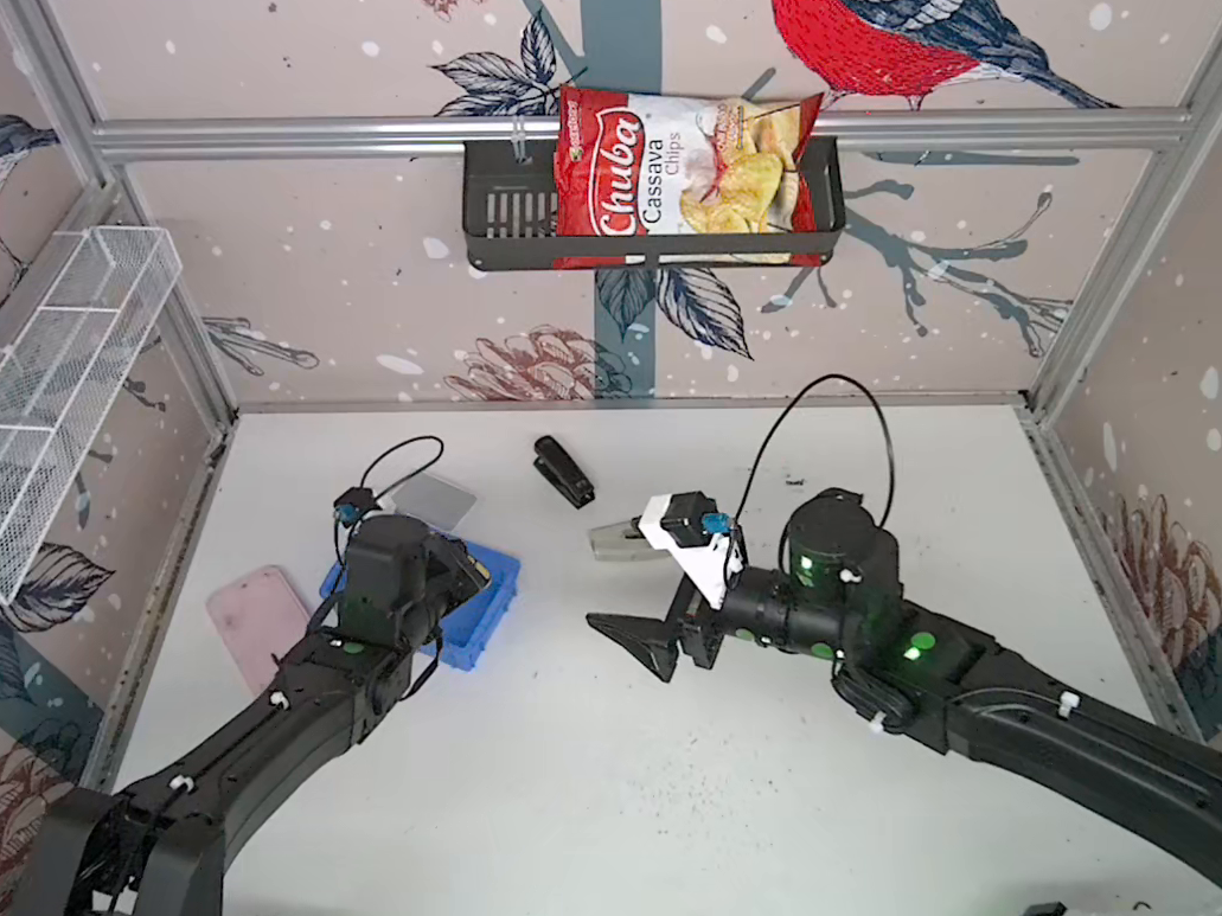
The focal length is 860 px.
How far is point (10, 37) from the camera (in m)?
0.840
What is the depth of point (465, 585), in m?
0.797
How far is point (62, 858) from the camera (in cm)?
43.6
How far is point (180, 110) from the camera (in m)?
0.936
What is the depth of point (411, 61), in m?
0.913
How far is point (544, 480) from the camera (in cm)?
114.2
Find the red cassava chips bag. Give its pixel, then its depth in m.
(626, 162), 0.890 m
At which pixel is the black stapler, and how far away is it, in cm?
(574, 486), 110.3 cm
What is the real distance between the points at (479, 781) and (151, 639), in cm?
46.4
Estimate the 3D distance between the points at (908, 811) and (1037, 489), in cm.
51.0
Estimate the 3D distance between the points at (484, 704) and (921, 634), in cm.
55.4
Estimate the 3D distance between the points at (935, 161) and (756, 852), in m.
0.789
